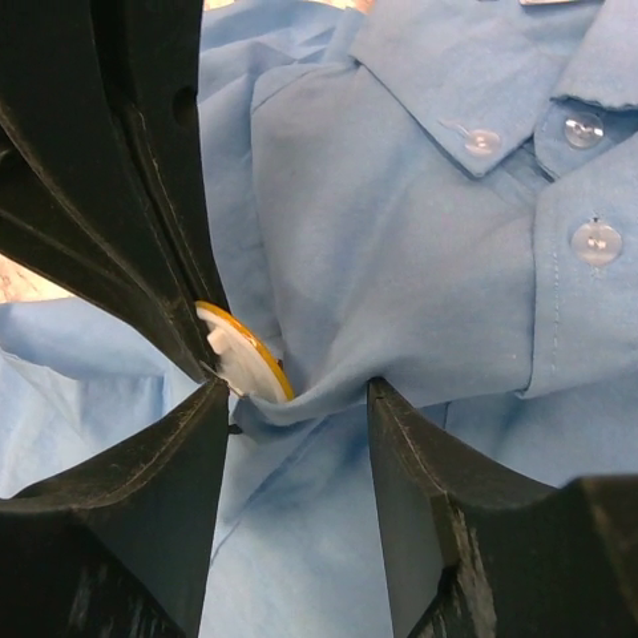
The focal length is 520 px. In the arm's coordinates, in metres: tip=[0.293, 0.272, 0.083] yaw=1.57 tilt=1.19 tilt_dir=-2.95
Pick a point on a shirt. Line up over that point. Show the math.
Shirt: pixel (460, 266)
Spot straight below the gripper: (296, 390)
Gap right in the image: about 0.046 m
Gap up in the image: about 0.035 m
Image right, in the arm's axes = (cos(yaw), sin(yaw)) = (cos(1.57), sin(1.57)) = (0.001, 1.000)
Image up, in the arm's axes = (-sin(yaw), cos(yaw)) = (-1.000, 0.001)
Move = gap right * image right + gap up * image up = 0.046 * (0.001, 1.000) + 0.035 * (-1.000, 0.001) = (-0.035, 0.046) m
Goal = tip + move = (0.293, 0.272) + (-0.035, 0.046) = (0.258, 0.318) m
Length of the move = sqrt((-0.035)^2 + 0.046^2) = 0.058 m
Already lined up (within 0.02 m)? 0.058 >= 0.02, so no
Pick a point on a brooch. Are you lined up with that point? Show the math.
Brooch: pixel (245, 362)
Spot straight below the gripper: (296, 390)
Gap right in the image: about -0.008 m
Gap up in the image: about 0.007 m
Image right, in the arm's axes = (cos(yaw), sin(yaw)) = (cos(1.57), sin(1.57)) = (0.001, 1.000)
Image up, in the arm's axes = (-sin(yaw), cos(yaw)) = (-1.000, 0.001)
Move = gap right * image right + gap up * image up = -0.008 * (0.001, 1.000) + 0.007 * (-1.000, 0.001) = (-0.007, -0.008) m
Goal = tip + move = (0.293, 0.272) + (-0.007, -0.008) = (0.286, 0.264) m
Length of the move = sqrt((-0.007)^2 + (-0.008)^2) = 0.011 m
Lined up (within 0.02 m)? 0.011 < 0.02, so yes
